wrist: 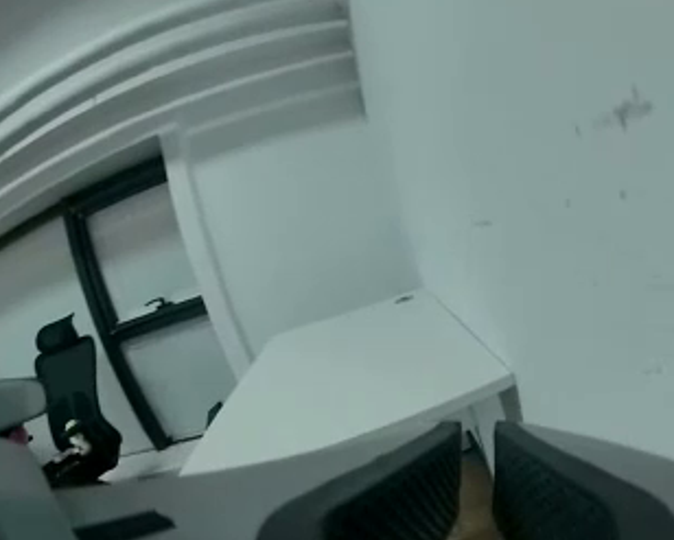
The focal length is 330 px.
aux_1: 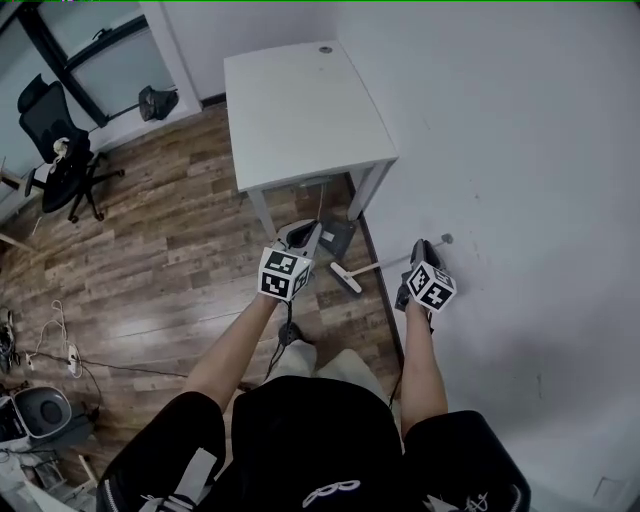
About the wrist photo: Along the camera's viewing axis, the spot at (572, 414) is 29.4 centimetres out.
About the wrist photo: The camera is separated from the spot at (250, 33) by 139.8 centimetres.
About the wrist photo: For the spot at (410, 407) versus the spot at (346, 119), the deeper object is the spot at (346, 119).
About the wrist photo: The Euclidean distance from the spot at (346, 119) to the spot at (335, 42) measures 43.7 centimetres.
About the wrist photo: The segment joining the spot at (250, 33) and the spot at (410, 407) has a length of 164.9 centimetres.
